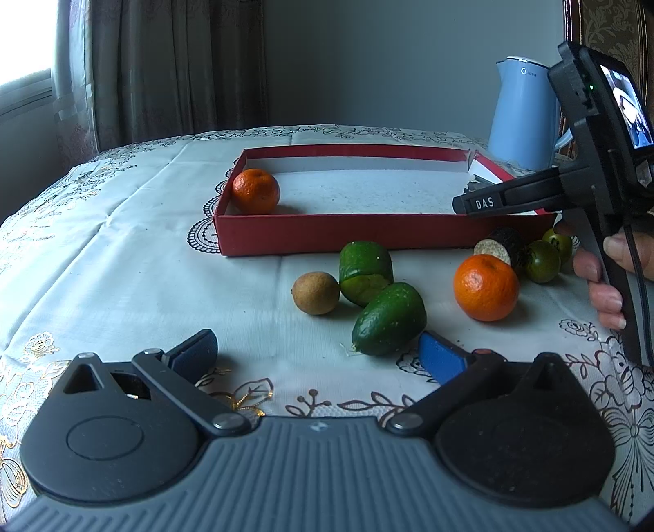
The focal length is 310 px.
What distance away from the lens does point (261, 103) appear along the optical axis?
48.60 inches

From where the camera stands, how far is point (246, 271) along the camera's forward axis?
0.211 meters

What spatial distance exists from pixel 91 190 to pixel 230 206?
301 millimetres

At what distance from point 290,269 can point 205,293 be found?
0.199ft

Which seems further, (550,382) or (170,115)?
(170,115)

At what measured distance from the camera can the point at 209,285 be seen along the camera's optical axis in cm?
19.7

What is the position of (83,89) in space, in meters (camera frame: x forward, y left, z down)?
(0.499, 0.594, -0.428)

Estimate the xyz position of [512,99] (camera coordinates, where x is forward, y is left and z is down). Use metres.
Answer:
(0.453, -0.383, -0.319)

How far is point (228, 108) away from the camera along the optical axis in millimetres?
1107

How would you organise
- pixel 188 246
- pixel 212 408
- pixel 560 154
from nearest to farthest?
1. pixel 212 408
2. pixel 188 246
3. pixel 560 154

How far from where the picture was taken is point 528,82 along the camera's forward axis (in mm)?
410

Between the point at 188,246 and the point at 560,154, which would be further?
the point at 560,154

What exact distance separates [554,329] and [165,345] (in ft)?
0.807

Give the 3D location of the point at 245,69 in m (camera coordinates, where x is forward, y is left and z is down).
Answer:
(1.095, 0.315, -0.812)

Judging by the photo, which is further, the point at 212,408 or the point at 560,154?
the point at 560,154

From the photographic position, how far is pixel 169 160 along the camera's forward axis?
45.1cm

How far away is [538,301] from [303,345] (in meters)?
0.173

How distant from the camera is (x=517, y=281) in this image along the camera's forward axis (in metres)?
0.158

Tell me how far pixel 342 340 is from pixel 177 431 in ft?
0.380

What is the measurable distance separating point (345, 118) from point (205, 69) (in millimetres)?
615

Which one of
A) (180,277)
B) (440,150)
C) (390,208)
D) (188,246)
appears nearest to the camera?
(180,277)

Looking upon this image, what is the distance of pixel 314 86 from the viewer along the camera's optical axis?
1.155 meters

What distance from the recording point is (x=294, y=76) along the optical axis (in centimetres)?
114.9
